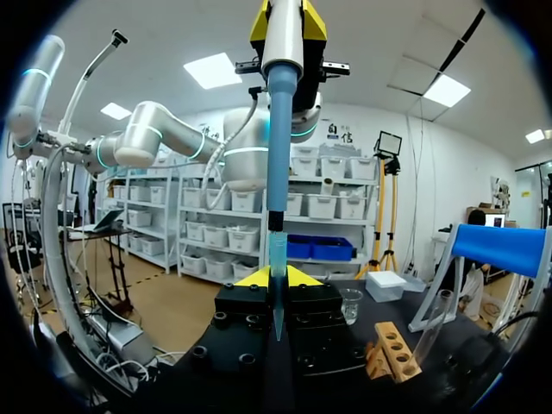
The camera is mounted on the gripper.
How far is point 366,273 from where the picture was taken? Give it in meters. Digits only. 1.756
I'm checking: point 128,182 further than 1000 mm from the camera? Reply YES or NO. YES
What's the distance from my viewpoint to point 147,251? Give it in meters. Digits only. 2.268
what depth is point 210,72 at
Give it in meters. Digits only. 1.701
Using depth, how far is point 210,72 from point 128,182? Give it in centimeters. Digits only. 230.5
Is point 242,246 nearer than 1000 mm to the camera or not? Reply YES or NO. NO
